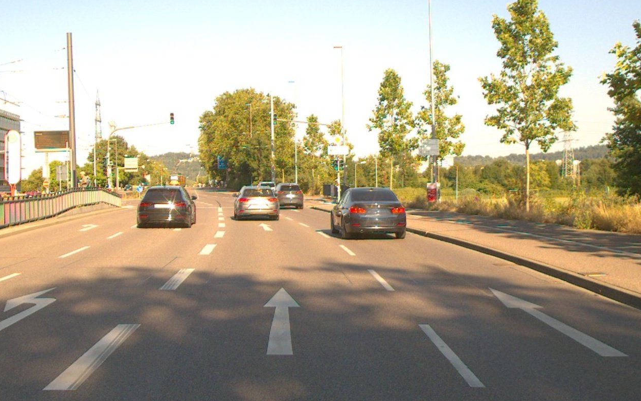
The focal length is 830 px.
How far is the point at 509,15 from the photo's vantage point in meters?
30.8

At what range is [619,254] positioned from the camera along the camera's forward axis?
51.0 ft

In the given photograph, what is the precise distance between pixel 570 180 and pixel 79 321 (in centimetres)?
4285

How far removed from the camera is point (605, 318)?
9759mm

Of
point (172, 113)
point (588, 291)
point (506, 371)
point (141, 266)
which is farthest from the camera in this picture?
point (172, 113)

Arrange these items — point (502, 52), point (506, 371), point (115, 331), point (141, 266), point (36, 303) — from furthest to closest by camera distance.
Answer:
point (502, 52)
point (141, 266)
point (36, 303)
point (115, 331)
point (506, 371)

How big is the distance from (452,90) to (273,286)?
3371 cm

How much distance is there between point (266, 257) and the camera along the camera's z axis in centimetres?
1737

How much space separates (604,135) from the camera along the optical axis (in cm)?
7329

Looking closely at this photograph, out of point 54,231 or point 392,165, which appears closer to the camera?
point 54,231

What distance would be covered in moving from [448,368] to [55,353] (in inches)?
139

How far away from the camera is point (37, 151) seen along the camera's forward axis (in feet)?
128

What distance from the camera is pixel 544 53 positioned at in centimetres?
3140

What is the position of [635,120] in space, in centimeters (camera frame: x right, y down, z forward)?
(750, -182, 1988)

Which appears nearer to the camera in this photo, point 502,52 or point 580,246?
point 580,246

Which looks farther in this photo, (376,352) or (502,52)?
(502,52)

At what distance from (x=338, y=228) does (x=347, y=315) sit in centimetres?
1575

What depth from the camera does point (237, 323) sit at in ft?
30.5

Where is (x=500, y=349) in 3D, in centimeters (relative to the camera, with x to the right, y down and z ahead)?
(168, 133, 786)

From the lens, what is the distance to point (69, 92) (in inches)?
1628

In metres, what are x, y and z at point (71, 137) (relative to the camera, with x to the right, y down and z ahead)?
(-12.02, -2.88, 39.33)

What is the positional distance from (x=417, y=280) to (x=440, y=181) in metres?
27.6

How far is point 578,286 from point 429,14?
29.7 meters
